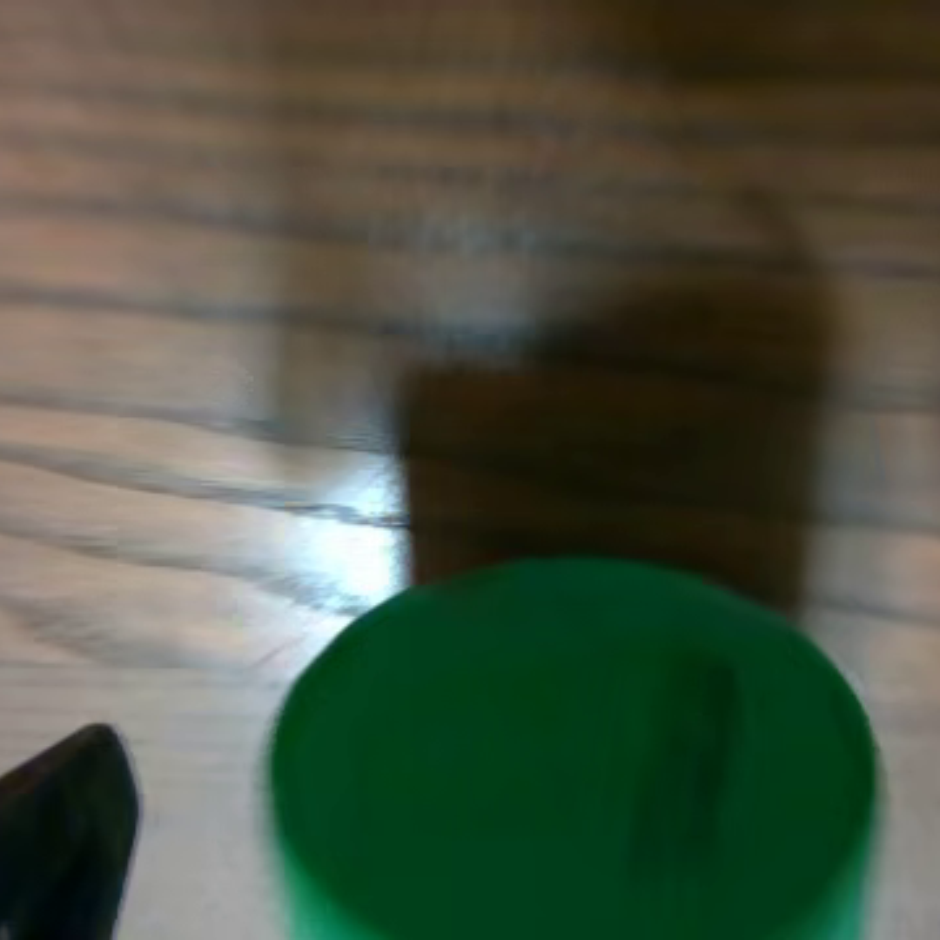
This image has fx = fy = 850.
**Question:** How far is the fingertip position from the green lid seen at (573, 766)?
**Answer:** 0.013 m.

